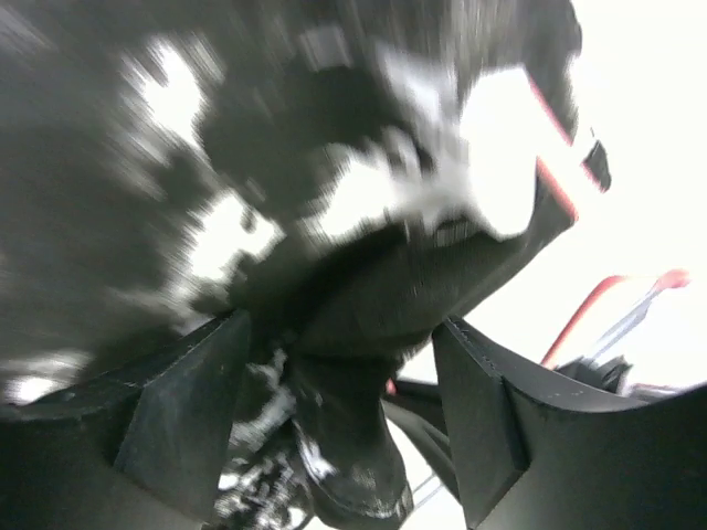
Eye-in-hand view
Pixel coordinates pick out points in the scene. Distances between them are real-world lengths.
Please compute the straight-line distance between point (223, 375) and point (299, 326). approx. 4.8 cm
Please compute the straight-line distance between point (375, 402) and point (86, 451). approx. 11.4 cm
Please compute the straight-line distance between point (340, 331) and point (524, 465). approx. 9.3 cm
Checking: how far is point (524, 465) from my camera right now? approx. 6.7 cm
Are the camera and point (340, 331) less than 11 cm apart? no
